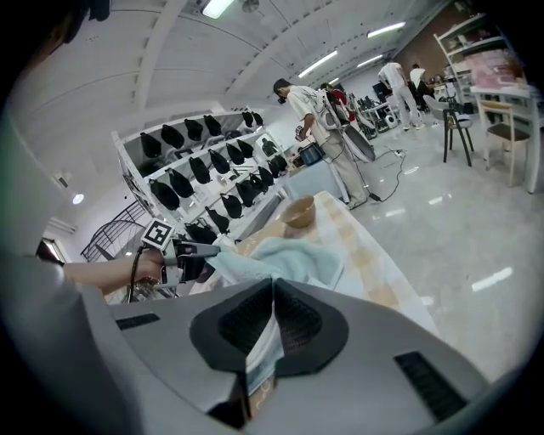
1. Which lies at the greater depth: the towel at pixel (x=292, y=254) or pixel (x=371, y=280)? Answer in a sentence.
The towel at pixel (x=292, y=254) is farther.
2. Tell me the distance from the viewpoint to pixel (x=206, y=217). (Unit: mm) Roughly is fine. Tell me briefly.
Maybe 975 millimeters.
3. Estimate the camera's range to pixel (x=342, y=159). (Unit: mm) Roughly is fine. Tell me briefly.
Maybe 1156 millimeters.
4. Depth estimate for pixel (x=240, y=286), please. (Unit: mm) Roughly is fine. Answer in a sentence.
I'd say 89 millimeters.
